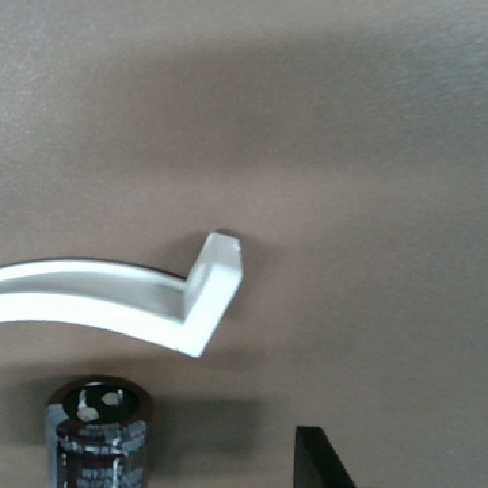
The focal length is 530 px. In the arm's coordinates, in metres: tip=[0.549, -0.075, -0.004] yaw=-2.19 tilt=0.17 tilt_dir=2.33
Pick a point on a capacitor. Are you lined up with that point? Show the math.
Capacitor: at (96, 416)
Where the gripper would land: (139, 455)
Error right in the image ≈ -0.010 m
Error up in the image ≈ 0.024 m
Image right, in the arm's axes = (cos(yaw), sin(yaw)) = (cos(-2.19), sin(-2.19)) = (-0.580, -0.814)
Image up, in the arm's axes = (-sin(yaw), cos(yaw)) = (0.814, -0.580)
Move = error right × image right + error up × image up = -0.010 × (-0.580, -0.814) + 0.024 × (0.814, -0.580) = (0.025, -0.006) m
Target = tip + move = (0.549, -0.075) + (0.025, -0.006) = (0.574, -0.081) m
Distance to move = √(0.025² + (-0.006)²) = 0.026 m
Lined up (within 0.02 m)? 0.026 ≥ 0.02, so no
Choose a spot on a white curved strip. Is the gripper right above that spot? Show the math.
White curved strip: at (166, 311)
Where the gripper would land: (139, 455)
Error right in the image ≈ 0.010 m
Error up in the image ≈ 0.055 m
Image right, in the arm's axes = (cos(yaw), sin(yaw)) = (cos(-2.19), sin(-2.19)) = (-0.580, -0.814)
Image up, in the arm's axes = (-sin(yaw), cos(yaw)) = (0.814, -0.580)
Move = error right × image right + error up × image up = 0.010 × (-0.580, -0.814) + 0.055 × (0.814, -0.580) = (0.039, -0.040) m
Target = tip + move = (0.549, -0.075) + (0.039, -0.040) = (0.588, -0.115) m
Distance to move = √(0.039² + (-0.040)²) = 0.056 m
Lined up (within 0.02 m)? 0.056 ≥ 0.02, so no
